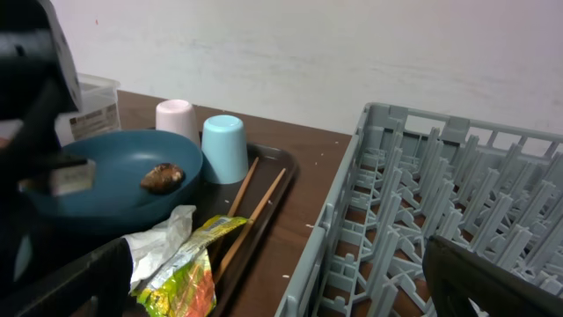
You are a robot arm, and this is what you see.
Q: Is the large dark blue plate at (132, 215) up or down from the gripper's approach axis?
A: The gripper should go down.
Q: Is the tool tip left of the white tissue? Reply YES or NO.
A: NO
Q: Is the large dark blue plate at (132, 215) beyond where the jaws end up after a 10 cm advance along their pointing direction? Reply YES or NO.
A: YES
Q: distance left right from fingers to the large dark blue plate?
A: Something like 15.1 cm to the left.
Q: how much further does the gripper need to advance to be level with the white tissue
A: Looks like 13.6 cm.
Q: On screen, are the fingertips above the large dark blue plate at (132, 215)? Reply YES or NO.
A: NO.
